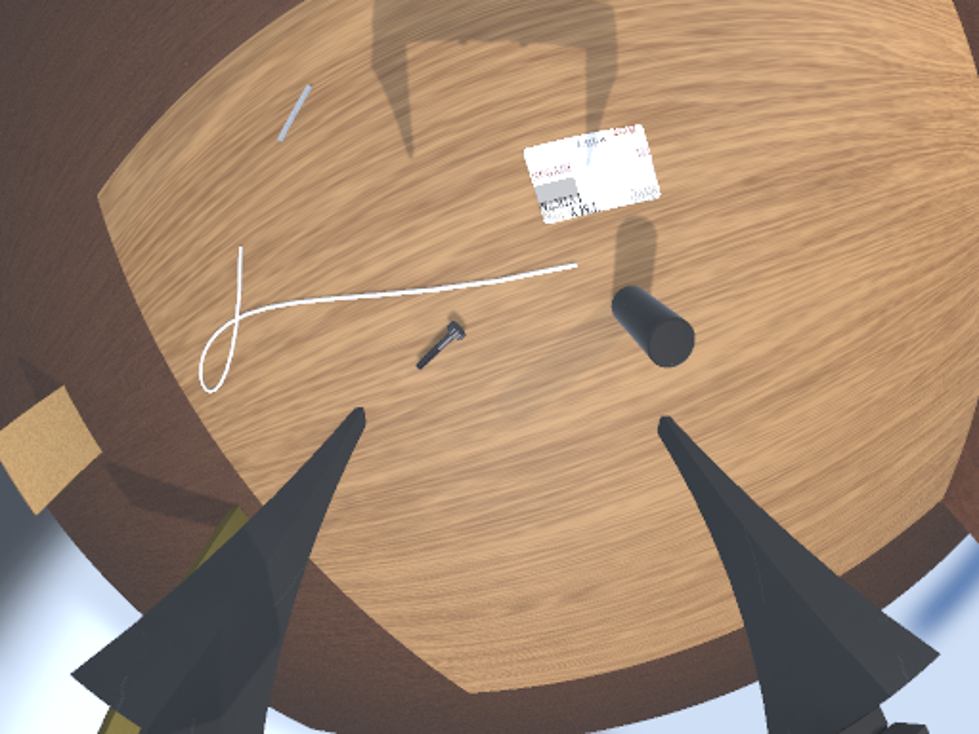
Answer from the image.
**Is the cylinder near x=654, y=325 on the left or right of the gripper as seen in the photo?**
Should be right.

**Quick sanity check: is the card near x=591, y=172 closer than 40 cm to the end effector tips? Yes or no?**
yes

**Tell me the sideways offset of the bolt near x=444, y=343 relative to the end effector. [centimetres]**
4.3 cm left, more or less.

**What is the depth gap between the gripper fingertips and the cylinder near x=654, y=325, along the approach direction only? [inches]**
3.0 in ahead.

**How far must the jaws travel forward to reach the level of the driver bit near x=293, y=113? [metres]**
0.155 m forward.

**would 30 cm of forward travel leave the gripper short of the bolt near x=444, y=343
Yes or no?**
no

